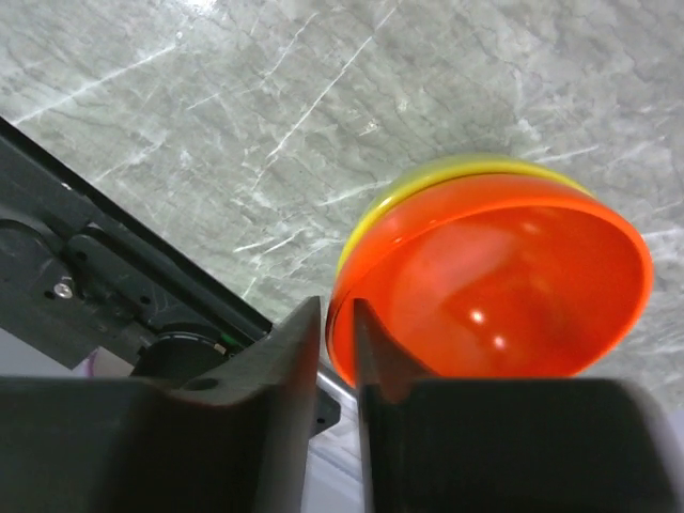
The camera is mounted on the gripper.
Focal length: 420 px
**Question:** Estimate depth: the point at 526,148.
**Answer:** Maybe 19.3 centimeters.

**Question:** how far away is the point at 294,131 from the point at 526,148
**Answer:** ~10.7 centimeters

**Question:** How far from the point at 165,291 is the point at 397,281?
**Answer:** I'd say 13.9 centimeters.

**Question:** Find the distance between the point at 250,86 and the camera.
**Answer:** Approximately 18.4 centimeters.

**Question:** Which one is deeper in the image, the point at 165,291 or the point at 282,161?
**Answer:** That would be the point at 165,291.

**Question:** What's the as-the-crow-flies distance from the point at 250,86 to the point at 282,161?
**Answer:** approx 3.7 centimeters

